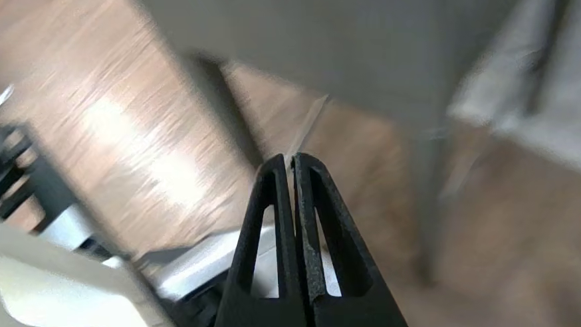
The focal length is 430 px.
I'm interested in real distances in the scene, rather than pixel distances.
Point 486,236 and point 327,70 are 23.8 in apart.
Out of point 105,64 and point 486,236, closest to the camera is point 486,236.
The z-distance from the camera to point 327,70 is 13.9 in.
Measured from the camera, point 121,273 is 15.3 in away.
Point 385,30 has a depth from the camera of 10.8 in.
